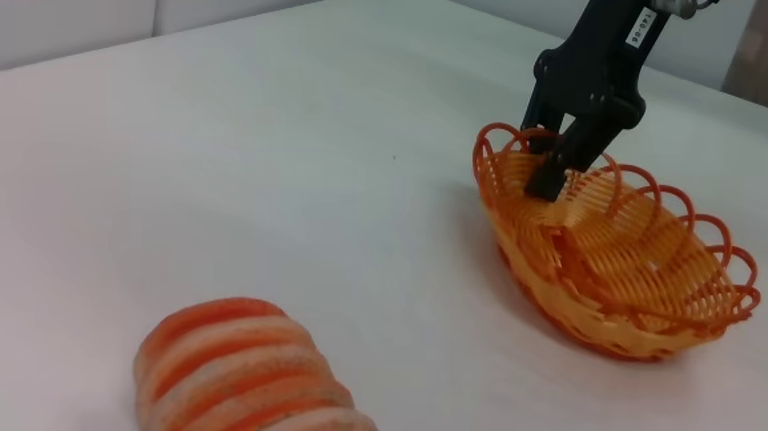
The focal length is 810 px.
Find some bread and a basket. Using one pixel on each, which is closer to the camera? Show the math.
Bread: pixel (241, 371), depth ≈ 24.1 cm
Basket: pixel (592, 309), depth ≈ 34.4 cm
Depths: 24.1 < 34.4
Closer: bread
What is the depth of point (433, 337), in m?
0.343
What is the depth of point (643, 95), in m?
0.736
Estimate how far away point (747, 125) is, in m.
0.720
